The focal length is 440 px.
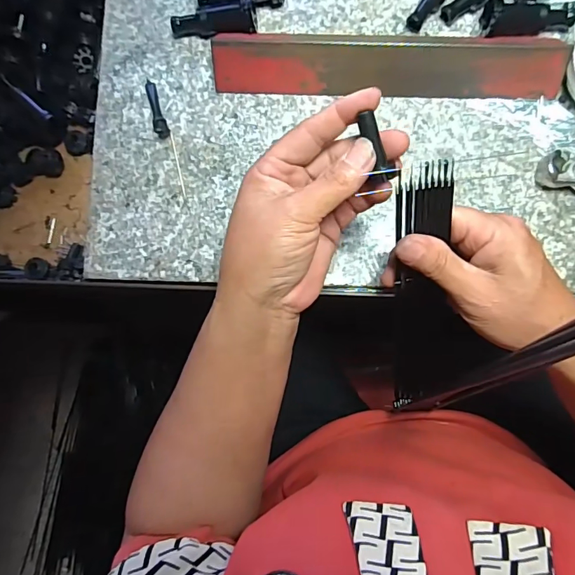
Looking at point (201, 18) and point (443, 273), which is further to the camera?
point (201, 18)

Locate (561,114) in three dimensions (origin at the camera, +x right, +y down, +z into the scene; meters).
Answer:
(0.209, -0.131, 0.342)

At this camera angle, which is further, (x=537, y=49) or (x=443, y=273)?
(x=537, y=49)

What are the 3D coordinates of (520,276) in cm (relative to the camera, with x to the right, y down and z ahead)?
(13.0, -0.6, 24.5)

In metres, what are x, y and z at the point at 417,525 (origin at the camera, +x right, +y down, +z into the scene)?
(0.074, 0.135, 0.243)

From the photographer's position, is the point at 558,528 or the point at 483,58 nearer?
the point at 558,528

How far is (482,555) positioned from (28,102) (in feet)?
1.475

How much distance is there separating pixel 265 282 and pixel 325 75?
0.196 metres

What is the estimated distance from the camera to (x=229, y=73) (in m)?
0.356

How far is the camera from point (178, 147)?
1.179 ft

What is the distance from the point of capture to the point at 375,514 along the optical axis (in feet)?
0.800

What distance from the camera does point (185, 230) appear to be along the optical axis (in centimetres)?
34.9

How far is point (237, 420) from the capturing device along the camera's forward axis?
0.277 metres

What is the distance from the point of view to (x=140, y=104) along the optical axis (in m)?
0.367

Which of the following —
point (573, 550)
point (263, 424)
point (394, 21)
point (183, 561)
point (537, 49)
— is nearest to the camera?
point (573, 550)

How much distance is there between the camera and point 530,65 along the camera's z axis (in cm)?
33.4

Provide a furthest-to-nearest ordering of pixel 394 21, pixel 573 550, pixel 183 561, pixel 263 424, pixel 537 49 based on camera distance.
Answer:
pixel 394 21
pixel 537 49
pixel 263 424
pixel 183 561
pixel 573 550

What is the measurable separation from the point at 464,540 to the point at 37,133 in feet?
1.410

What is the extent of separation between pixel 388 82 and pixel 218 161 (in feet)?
0.473

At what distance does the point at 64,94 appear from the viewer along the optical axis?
1.257ft

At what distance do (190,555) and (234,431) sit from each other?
0.075 meters

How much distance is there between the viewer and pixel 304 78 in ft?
1.145

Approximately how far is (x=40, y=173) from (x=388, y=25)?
1.022 feet
